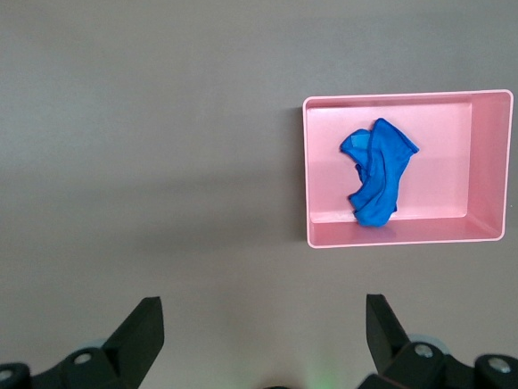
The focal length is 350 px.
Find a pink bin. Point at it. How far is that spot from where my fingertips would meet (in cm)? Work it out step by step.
Where the fingertips would meet: pixel (264, 301), depth: about 16.4 cm
Pink bin: pixel (452, 192), depth: about 64.2 cm
Forward = object depth - fingertip depth = 64.2 - 16.4 = 47.8 cm
Right of the fingertips: about 31.9 cm
Down from the fingertips: about -3.0 cm
Distance = sqrt(forward^2 + right^2 + down^2) = sqrt(47.8^2 + 31.9^2 + (-3.0)^2) = 57.5 cm
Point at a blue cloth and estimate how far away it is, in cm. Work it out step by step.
Pixel: (381, 152)
Edges: (354, 213), (389, 122)
Size in the image = sqrt((389 - 354)^2 + (213 - 122)^2) = 97 px
True size: about 17.3 cm
Distance = focal length * true size / size in the image = 350 * 17.3 / 97 = 62.4 cm
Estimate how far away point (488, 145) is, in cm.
57.8
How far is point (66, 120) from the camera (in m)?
0.625
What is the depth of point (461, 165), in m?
0.634
